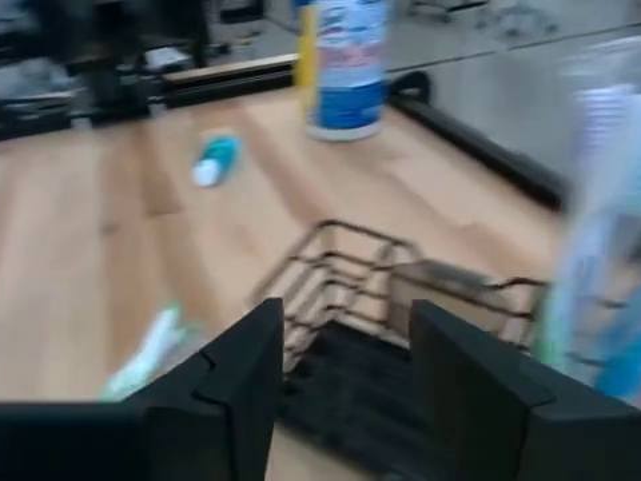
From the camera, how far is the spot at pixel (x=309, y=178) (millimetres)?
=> About 480 mm.
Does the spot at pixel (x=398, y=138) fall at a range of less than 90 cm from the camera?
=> Yes
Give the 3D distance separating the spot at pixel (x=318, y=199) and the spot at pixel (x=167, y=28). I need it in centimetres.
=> 23 cm or so.
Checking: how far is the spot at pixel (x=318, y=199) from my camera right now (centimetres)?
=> I'd estimate 45 cm.
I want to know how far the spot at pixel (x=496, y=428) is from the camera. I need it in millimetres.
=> Looks like 66 mm.
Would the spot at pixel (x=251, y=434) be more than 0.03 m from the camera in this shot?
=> Yes
